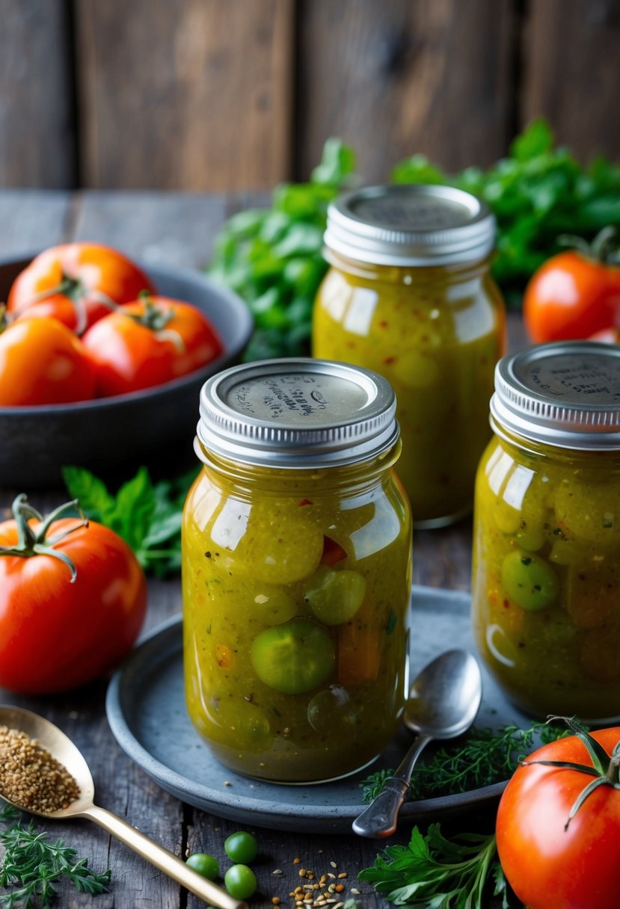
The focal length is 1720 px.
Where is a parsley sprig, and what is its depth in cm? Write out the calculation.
Pixel: (468, 761)
Opposite edges: (363, 797), (568, 730)
Size in the image = √((568 − 363)² + (797 − 730)²) = 216 px
Physical size ≈ 7.5 cm
Depth = focal length × physical size ÷ size in the image = 1720 × 7.5 ÷ 216 = 59.7 cm
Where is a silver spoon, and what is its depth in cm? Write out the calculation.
Pixel: (431, 720)
Opposite edges: (367, 836), (469, 653)
Size in the image = √((469 − 367)² + (836 − 653)²) = 210 px
Physical size ≈ 7.6 cm
Depth = focal length × physical size ÷ size in the image = 1720 × 7.6 ÷ 210 = 62.2 cm
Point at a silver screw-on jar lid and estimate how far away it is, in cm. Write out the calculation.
Pixel: (298, 413)
Opposite edges: (201, 413), (393, 415)
Size in the image = √((393 − 201)² + (415 − 413)²) = 192 px
Physical size ≈ 6.4 cm
Depth = focal length × physical size ÷ size in the image = 1720 × 6.4 ÷ 192 = 57.3 cm
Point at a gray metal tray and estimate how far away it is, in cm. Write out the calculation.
Pixel: (266, 802)
Opposite edges: (121, 744), (528, 718)
Size in the image = √((528 − 121)² + (744 − 718)²) = 408 px
Physical size ≈ 14.8 cm
Depth = focal length × physical size ÷ size in the image = 1720 × 14.8 ÷ 408 = 62.4 cm
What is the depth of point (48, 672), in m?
0.639
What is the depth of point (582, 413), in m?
0.584
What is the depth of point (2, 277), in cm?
92.7
